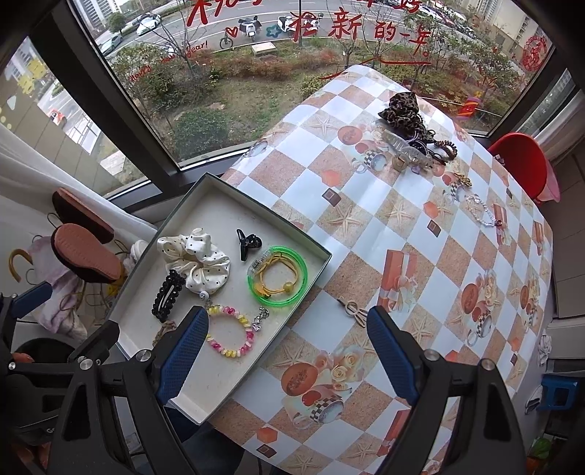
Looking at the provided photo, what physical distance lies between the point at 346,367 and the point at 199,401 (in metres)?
0.216

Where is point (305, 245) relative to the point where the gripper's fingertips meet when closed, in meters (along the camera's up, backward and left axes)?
(0.042, -0.171, -0.024)

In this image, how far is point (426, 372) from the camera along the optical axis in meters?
0.065

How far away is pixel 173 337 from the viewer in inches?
3.40

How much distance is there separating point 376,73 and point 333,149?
0.331 meters

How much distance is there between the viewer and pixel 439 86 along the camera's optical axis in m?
0.948

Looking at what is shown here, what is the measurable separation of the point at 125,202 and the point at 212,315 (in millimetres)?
808

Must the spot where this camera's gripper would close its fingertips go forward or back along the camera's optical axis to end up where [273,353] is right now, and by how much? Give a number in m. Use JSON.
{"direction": "forward", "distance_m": 0.146}

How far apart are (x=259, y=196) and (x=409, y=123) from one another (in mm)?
312

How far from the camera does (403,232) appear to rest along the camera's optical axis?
0.310 metres

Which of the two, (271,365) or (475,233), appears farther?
(475,233)

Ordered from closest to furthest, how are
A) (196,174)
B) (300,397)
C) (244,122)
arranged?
(300,397) < (196,174) < (244,122)

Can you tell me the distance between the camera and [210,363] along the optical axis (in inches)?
10.52

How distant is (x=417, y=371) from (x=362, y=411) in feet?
0.872

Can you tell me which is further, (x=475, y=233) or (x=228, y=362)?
(x=475, y=233)

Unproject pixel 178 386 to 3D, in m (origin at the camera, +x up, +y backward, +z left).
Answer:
(-0.059, -0.076, 0.047)

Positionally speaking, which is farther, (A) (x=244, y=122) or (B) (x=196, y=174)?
(A) (x=244, y=122)

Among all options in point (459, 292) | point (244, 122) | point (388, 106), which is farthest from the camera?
point (244, 122)

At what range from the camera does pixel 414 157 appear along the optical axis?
1.064 ft

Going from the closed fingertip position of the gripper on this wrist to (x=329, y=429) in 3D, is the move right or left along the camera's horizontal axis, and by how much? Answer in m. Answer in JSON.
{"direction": "right", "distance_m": 0.061}

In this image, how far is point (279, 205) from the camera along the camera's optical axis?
1.055ft

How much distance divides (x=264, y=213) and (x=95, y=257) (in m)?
0.448

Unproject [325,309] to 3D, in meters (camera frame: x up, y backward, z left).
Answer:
(-0.079, -0.287, -0.051)

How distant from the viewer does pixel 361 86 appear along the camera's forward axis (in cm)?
39.1

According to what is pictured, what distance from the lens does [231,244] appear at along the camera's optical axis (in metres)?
0.306

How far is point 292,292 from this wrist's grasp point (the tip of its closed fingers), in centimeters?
16.0

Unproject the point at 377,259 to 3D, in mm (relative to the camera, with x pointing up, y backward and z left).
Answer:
(-15, -302, -129)
